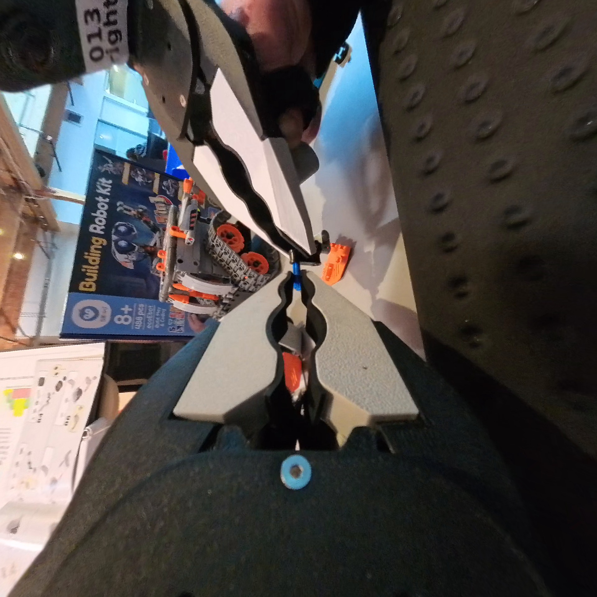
The distance from the camera to point (427, 155) is 12.9 cm.
The direct distance between point (427, 155) and point (548, 177) works out to 5.5 cm.
Measured from the camera, point (244, 16) is 13.2 cm away.
Point (226, 109) has a depth from the camera of 13.1 cm.
